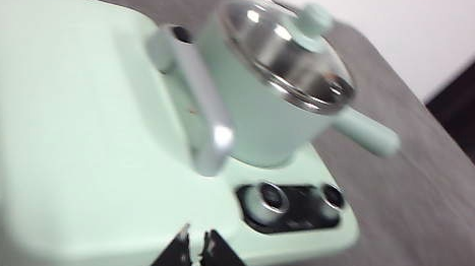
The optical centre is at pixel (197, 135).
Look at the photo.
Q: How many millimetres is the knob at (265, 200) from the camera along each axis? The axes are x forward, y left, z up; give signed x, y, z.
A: (383, -56, -54)
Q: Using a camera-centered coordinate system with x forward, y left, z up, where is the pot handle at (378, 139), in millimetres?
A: (482, -188, -4)
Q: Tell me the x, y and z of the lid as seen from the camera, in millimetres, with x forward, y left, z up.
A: (414, -76, 82)
